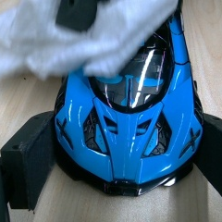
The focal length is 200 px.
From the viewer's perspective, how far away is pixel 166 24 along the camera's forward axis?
0.324 ft

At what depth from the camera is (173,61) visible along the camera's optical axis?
9.3 centimetres

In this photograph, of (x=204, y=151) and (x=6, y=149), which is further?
(x=204, y=151)

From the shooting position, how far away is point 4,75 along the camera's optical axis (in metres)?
0.099

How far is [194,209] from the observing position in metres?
0.093

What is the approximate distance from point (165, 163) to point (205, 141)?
0.020 m

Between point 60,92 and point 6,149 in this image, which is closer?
point 6,149

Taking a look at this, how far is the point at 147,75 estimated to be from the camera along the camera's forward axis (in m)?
0.088

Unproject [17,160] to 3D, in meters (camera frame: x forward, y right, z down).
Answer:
(0.059, -0.028, 0.015)

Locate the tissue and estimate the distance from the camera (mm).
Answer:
(67,42), 86 mm

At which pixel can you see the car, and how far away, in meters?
(127, 134), 0.078 meters

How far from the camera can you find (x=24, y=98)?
120 mm

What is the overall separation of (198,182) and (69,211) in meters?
0.063

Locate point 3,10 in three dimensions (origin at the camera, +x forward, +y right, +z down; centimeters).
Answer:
(16.0, -8.8, -8.2)

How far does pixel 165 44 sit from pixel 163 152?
5.0 cm

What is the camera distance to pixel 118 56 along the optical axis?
7.8 centimetres

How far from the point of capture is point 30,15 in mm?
81

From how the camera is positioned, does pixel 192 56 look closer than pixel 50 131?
No

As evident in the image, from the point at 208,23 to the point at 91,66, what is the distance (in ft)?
0.407
